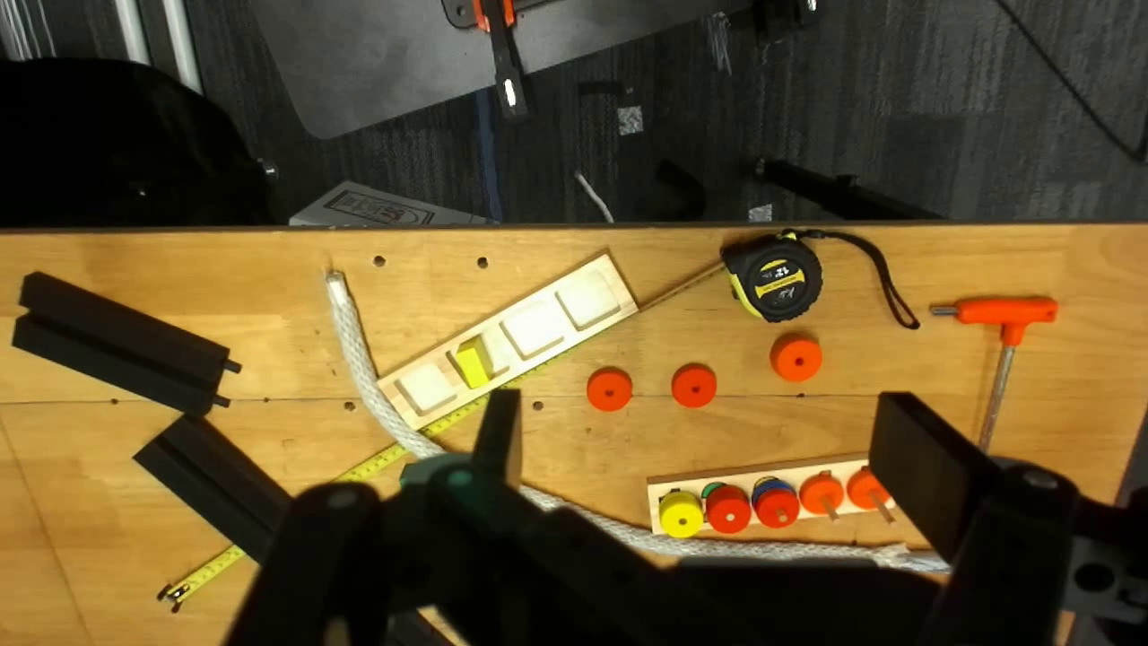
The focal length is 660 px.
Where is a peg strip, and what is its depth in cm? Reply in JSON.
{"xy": [665, 488], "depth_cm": 57.5}
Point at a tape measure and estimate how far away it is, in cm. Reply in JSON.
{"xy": [772, 279], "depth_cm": 47.3}
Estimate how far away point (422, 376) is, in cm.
53.7
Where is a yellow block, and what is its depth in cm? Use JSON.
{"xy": [474, 361], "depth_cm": 52.7}
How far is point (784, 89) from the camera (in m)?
1.27
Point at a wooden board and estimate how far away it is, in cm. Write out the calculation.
Location: (421, 361)
Edge pixels: (395, 407), (624, 280)
Size in pixels = sqrt((624 - 395)^2 + (407 - 280)^2) = 262 px
Actual size: about 21.9 cm
Depth = focal length * actual size / size in pixels = 660 * 21.9 / 262 = 55.2 cm
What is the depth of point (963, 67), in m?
1.25
